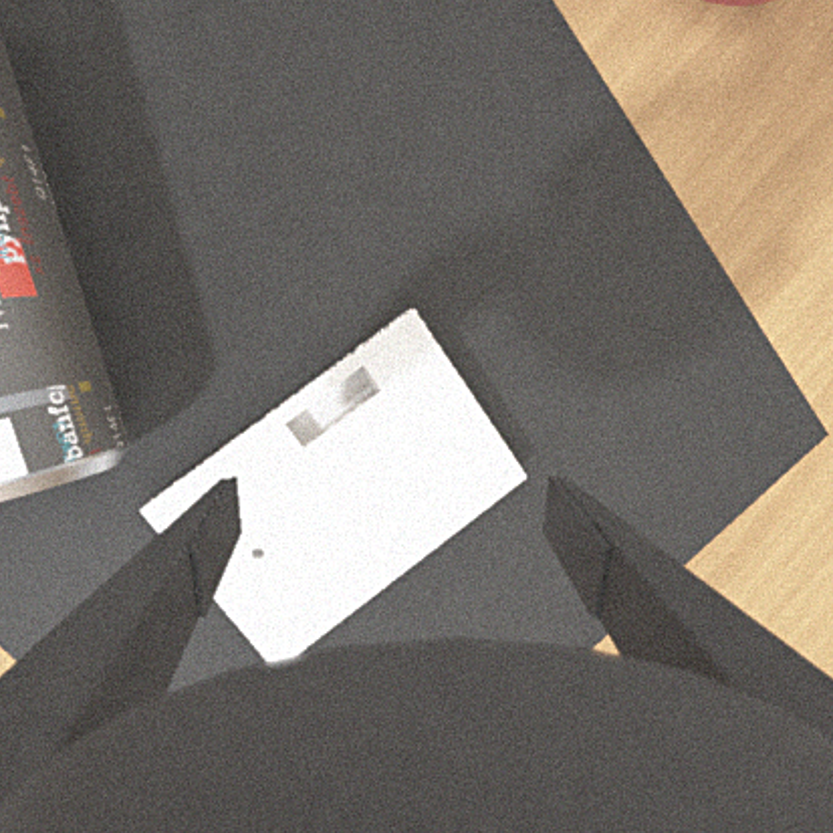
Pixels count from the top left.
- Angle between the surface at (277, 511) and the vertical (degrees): 90°
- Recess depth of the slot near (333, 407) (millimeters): 10 mm
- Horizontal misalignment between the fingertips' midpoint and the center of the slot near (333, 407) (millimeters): 24 mm
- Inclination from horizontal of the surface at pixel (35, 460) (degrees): 26°
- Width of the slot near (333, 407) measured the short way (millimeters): 10 mm
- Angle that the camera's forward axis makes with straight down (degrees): 15°
